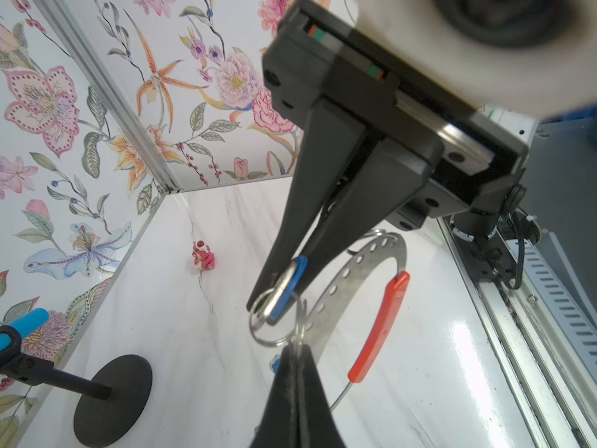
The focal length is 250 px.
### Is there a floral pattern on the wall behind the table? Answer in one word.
yes

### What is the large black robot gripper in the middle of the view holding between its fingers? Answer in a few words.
a blue and silver item with a loop

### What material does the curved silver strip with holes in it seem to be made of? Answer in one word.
metal

### Distance of the spot at (288, 288) from the lens, in centimeters?
8.1 cm.

